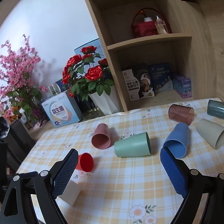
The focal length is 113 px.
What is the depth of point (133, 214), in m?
0.188
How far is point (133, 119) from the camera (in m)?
0.523
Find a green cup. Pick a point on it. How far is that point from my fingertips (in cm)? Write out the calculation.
Where the fingertips would meet: at (118, 151), depth ≈ 12.9 cm
Green cup: at (132, 144), depth ≈ 31.1 cm
Forward = object depth - fingertip depth = 31.1 - 12.9 = 18.2 cm
Right of the fingertips ≈ 4.0 cm
Down from the fingertips ≈ 3.3 cm
Distance = √(forward² + right² + down²) = √(18.2² + 4.0² + 3.3²) = 18.9 cm
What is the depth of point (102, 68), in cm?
55.4
